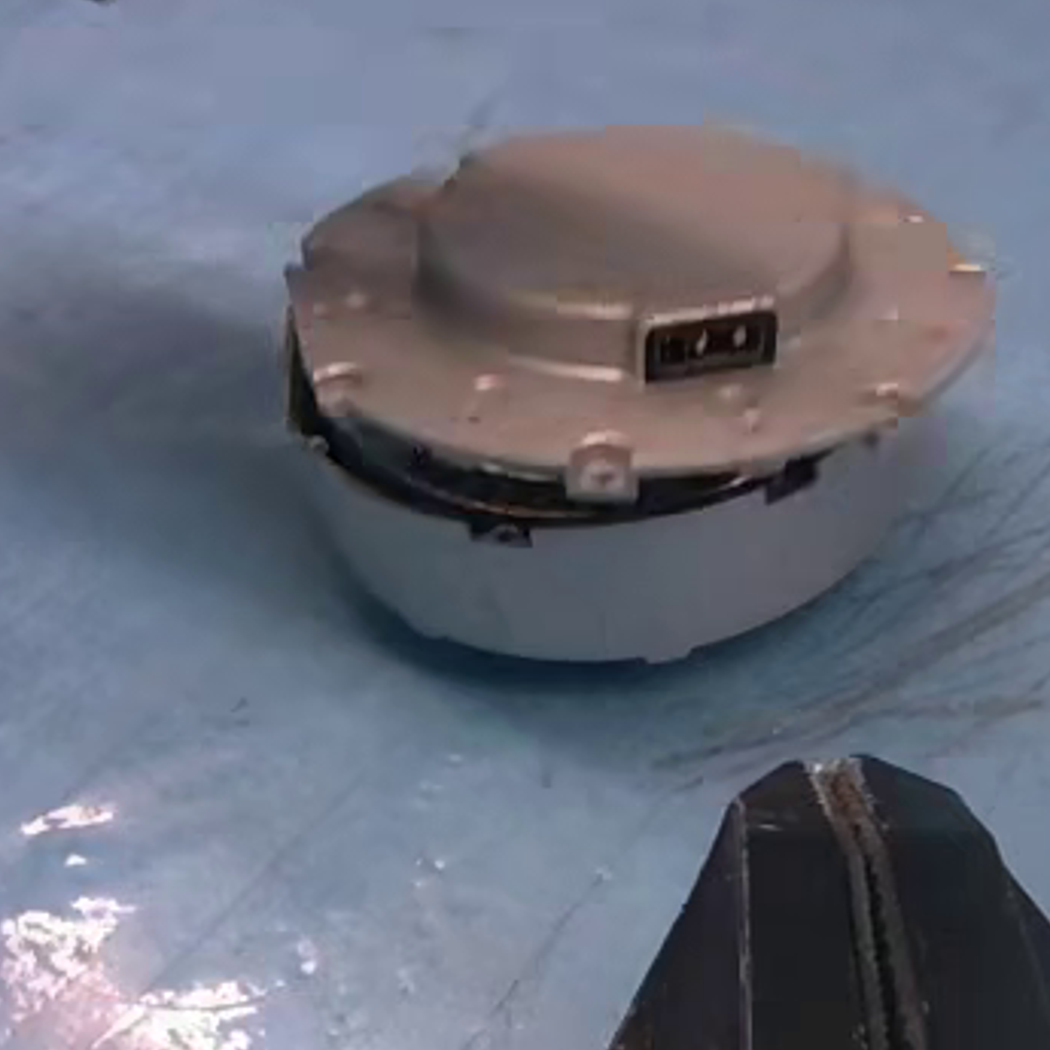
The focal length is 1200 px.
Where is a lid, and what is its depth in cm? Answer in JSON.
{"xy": [646, 284], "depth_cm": 15.1}
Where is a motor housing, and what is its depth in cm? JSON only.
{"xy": [616, 552], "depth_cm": 14.7}
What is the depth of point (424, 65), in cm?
31.3
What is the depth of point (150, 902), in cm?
15.4
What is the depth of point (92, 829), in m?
0.161
